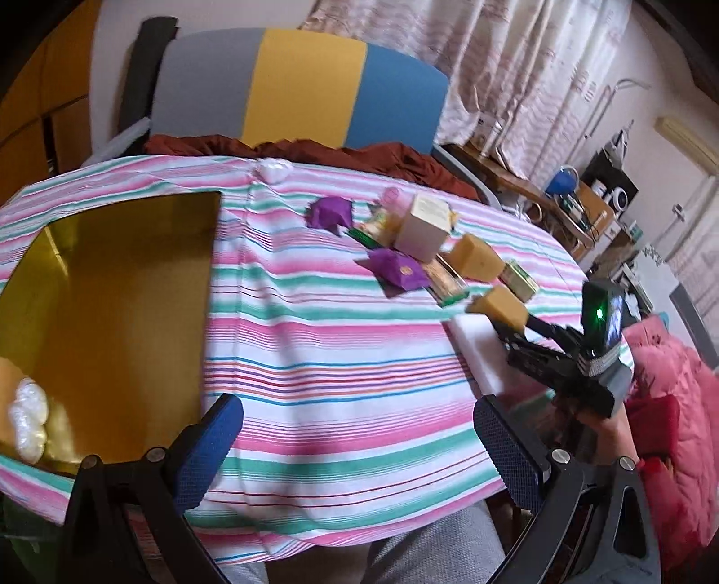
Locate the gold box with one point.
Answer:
(113, 288)

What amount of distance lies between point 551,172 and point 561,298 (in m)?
1.518

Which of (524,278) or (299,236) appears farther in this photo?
(524,278)

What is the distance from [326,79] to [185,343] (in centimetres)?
97.7

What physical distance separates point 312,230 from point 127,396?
0.267m

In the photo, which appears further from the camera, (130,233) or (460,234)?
(460,234)

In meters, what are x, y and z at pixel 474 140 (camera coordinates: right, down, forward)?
(0.594, -0.879, 1.106)

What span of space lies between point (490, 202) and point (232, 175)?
73.3 cm

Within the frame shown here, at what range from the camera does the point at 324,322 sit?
0.247m

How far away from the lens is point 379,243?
333mm

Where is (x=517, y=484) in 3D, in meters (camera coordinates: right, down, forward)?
(0.052, 0.056, 0.066)

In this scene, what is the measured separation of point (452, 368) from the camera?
25.8cm

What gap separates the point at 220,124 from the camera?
0.704 metres

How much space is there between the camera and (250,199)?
0.338 metres

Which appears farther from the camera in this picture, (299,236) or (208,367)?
(299,236)

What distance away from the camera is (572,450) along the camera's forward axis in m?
0.200

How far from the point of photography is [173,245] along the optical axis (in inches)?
10.03

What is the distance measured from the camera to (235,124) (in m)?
0.724
